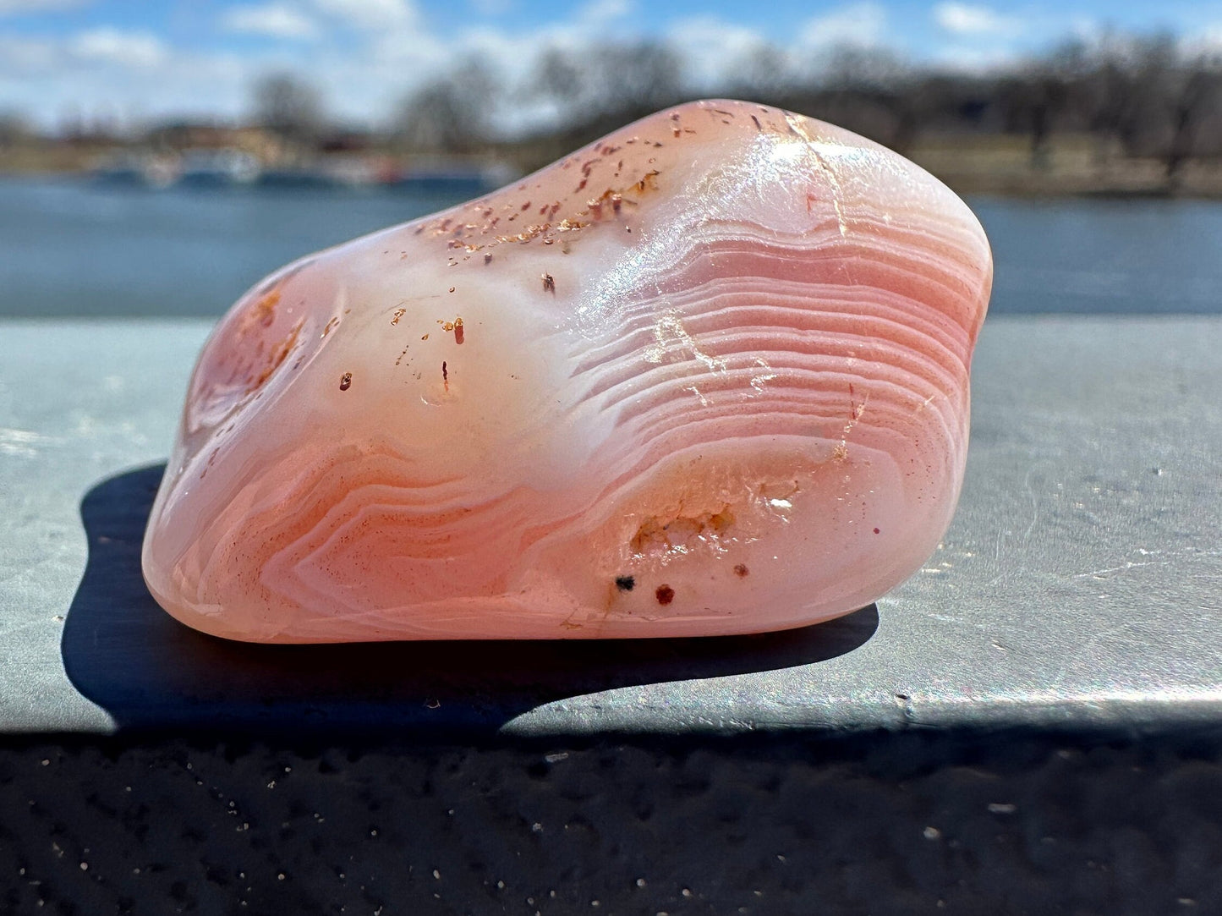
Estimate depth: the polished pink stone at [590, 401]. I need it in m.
0.069 m
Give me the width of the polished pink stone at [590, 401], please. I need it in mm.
24 mm
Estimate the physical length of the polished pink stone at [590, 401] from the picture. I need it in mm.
44 mm
